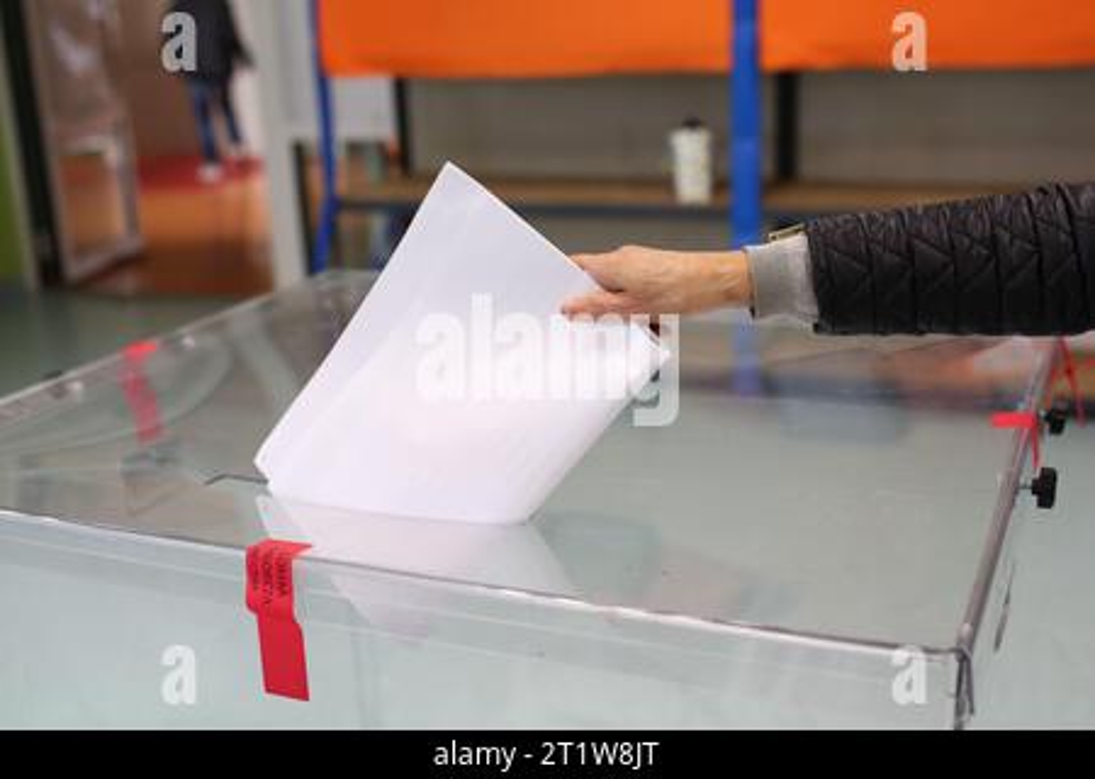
Operator: Which one's nearer, the grey shirt cuff or the spot at pixel [20, 410]?
Robot: the grey shirt cuff
Operator: What depth does the camera see the red seal strip located at [278, 617] at? In metres, please.
Robot: approximately 1.32 metres
Operator: Can you tell me whether the spot at pixel [122, 371] or the white ballot paper located at [461, 376] is closer to the camera?
Robot: the white ballot paper located at [461, 376]
Operator: Give me the depth of the spot at pixel [590, 320]. In metres, please.
Robot: approximately 1.35 metres
Operator: Looking at this photo, what's the depth of the spot at pixel [521, 439]? In metres, please.
Robot: approximately 1.37 metres
